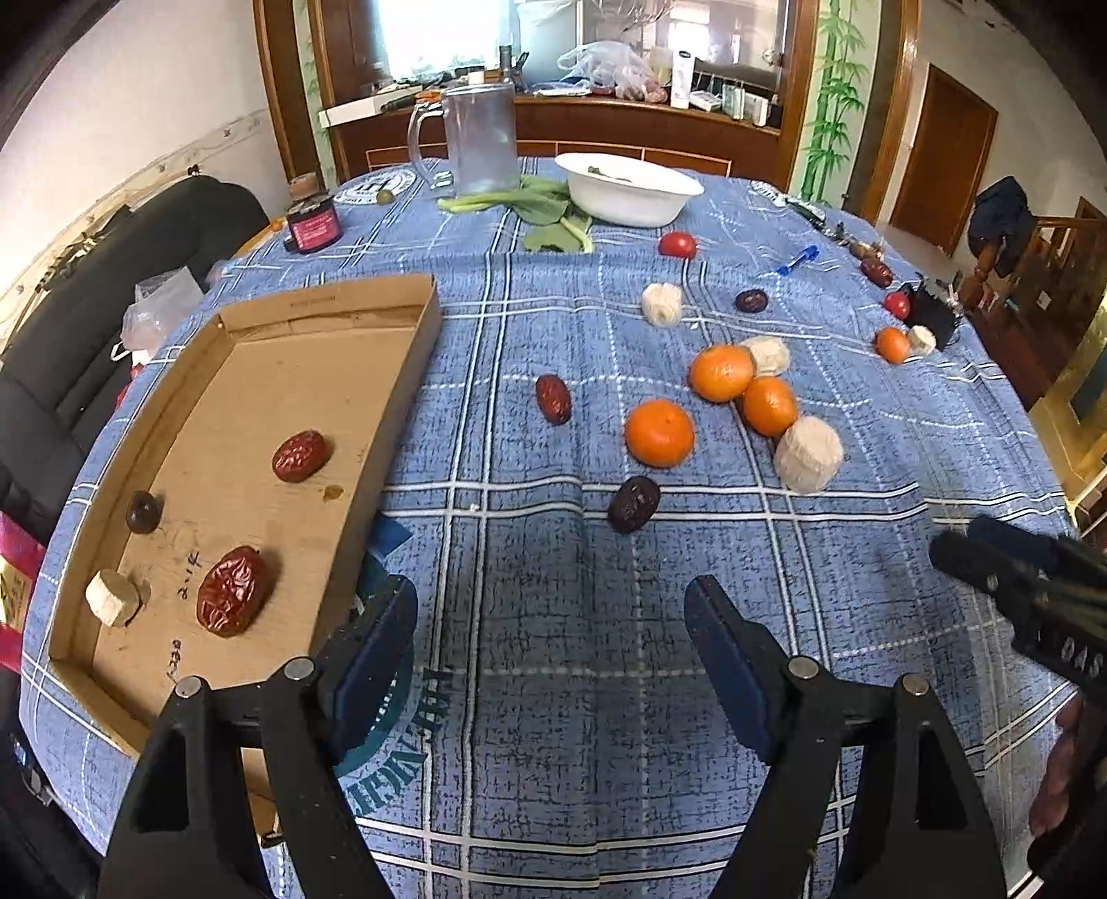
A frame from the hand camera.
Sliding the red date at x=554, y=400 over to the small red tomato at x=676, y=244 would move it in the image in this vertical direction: up.
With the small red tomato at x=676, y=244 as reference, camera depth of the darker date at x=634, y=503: closer.
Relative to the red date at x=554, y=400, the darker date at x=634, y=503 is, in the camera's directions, 1.3 inches right, 2.0 inches down and 1.6 inches back.
